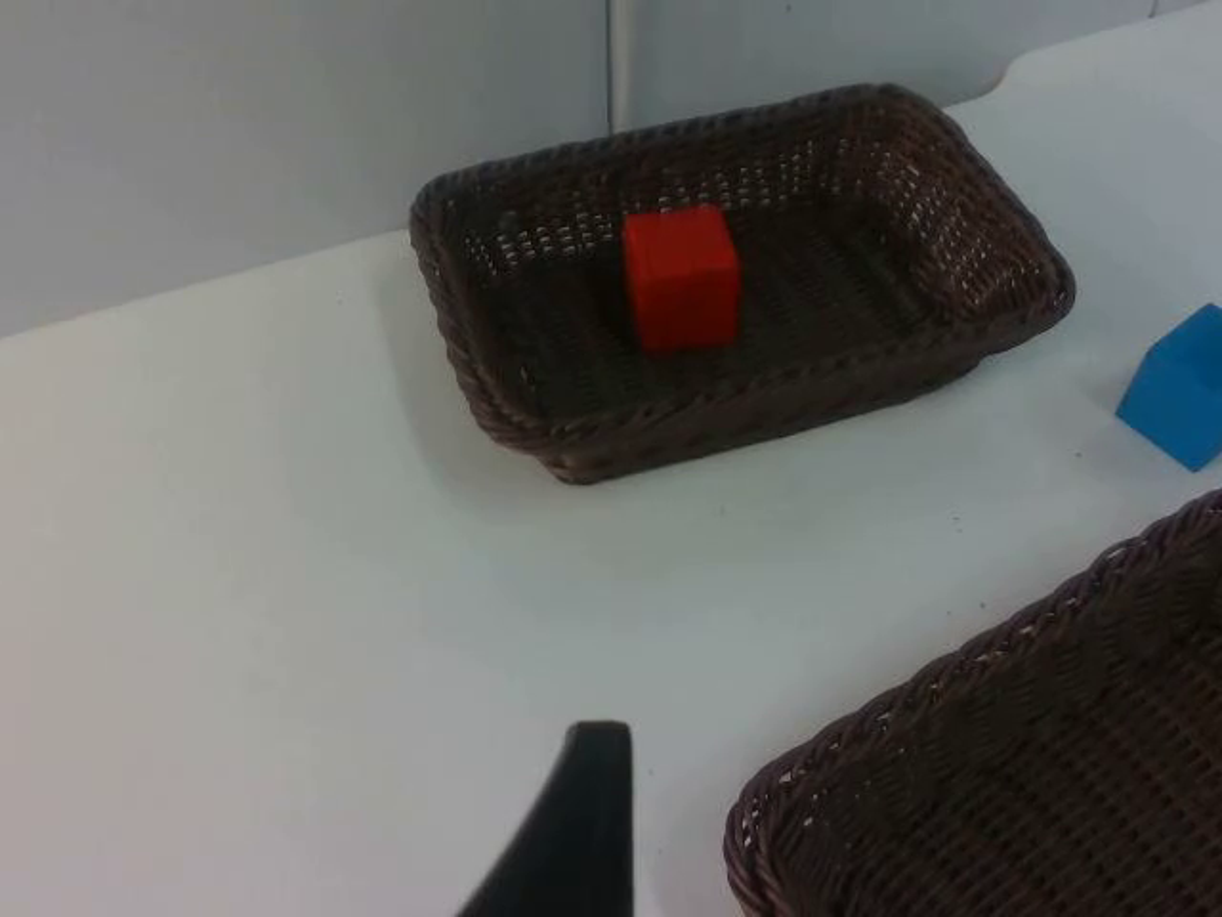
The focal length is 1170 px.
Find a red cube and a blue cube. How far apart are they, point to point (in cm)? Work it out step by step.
Red cube: pixel (684, 276), depth ≈ 56.1 cm
Blue cube: pixel (1173, 400), depth ≈ 56.2 cm
Difference across the image ≈ 23.9 cm
Depth difference = 56.2 - 56.1 = 0.1 cm
Total distance = √(difference across the image² + depth difference²) = √(23.9² + 0.1²) = 23.9 cm
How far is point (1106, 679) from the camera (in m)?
0.489
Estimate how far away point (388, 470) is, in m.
0.579
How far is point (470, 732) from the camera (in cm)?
49.5
